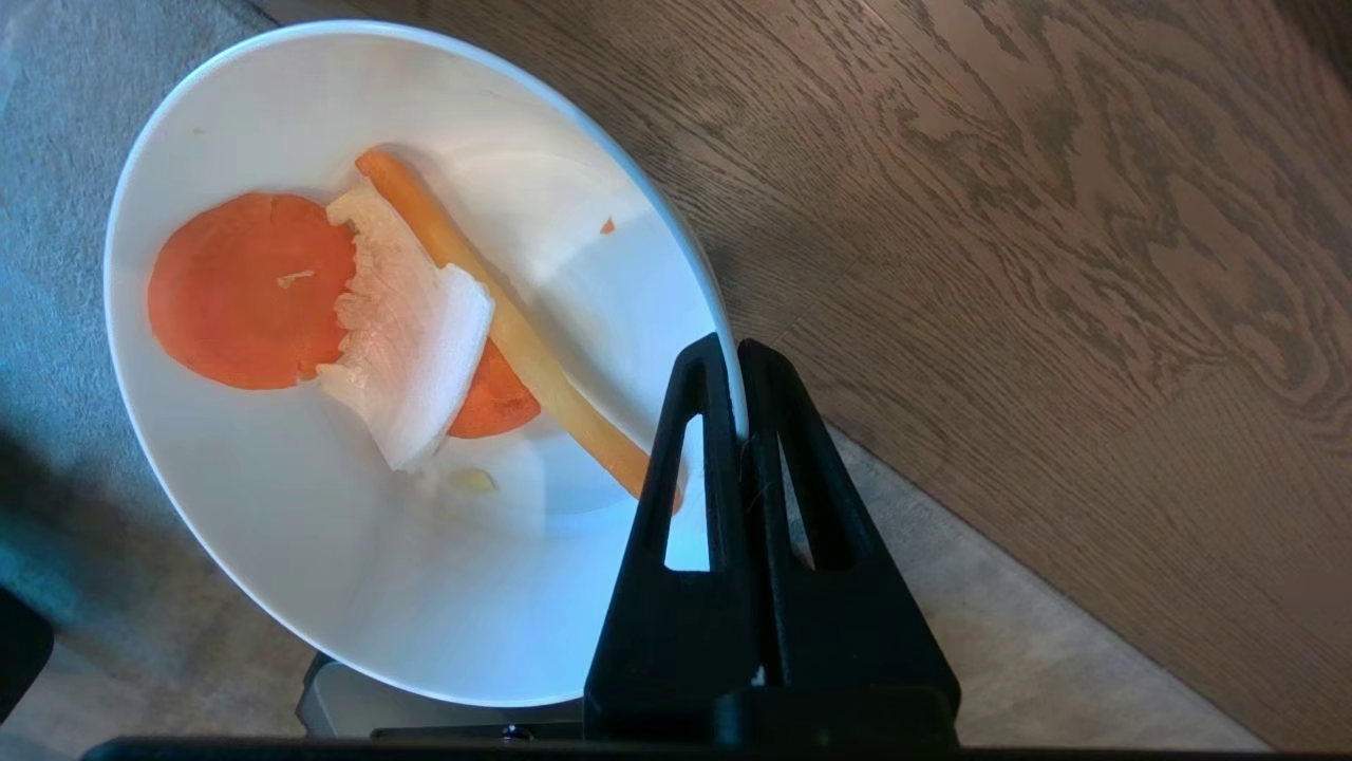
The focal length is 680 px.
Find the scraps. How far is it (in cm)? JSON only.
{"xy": [350, 318], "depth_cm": 15.2}
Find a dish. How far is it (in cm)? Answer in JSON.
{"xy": [317, 571], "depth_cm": 14.7}
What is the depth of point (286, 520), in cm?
14.8
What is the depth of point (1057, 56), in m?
0.47
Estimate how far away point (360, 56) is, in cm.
10.8
